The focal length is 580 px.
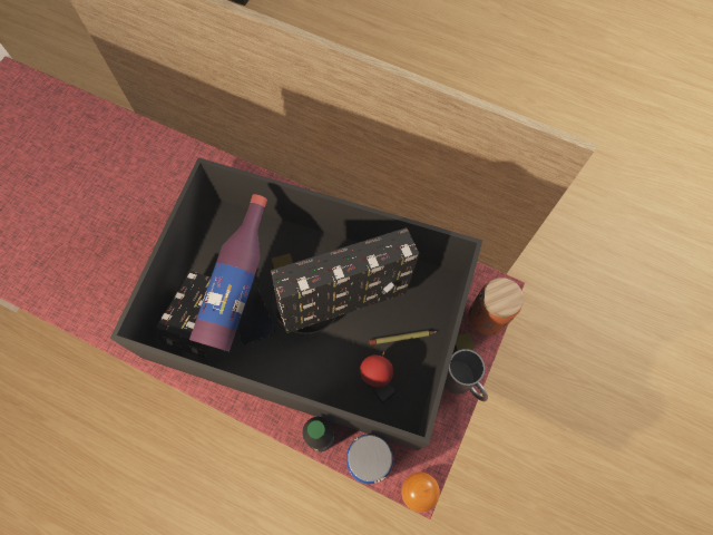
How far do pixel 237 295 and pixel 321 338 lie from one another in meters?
0.234

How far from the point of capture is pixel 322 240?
1.298m

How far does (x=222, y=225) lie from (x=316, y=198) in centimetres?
27.3

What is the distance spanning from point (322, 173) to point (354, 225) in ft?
2.214

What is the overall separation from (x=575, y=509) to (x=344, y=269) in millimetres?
1210

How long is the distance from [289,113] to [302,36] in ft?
1.093

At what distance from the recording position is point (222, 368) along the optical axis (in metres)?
1.193

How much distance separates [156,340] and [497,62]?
1781 mm

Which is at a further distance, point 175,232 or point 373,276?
point 175,232

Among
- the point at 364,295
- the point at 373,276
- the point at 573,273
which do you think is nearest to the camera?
the point at 373,276

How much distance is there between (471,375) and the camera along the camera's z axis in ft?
3.905

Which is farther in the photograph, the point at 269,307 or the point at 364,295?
the point at 269,307

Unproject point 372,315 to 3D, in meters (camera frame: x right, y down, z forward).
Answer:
(0.035, 0.104, 1.235)

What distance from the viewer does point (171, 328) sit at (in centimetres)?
110.9

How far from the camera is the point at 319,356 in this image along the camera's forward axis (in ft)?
3.948

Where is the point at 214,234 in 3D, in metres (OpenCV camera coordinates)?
(-0.322, -0.074, 1.302)

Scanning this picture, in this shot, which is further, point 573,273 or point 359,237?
point 573,273

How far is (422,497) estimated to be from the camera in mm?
1049

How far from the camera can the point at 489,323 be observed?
115.0 centimetres

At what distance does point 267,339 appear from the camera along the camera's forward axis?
1216 millimetres

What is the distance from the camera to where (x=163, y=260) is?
1143 millimetres

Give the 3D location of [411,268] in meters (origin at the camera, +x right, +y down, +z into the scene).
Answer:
(0.106, 0.001, 1.104)

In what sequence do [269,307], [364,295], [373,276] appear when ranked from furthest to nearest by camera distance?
[269,307] → [364,295] → [373,276]
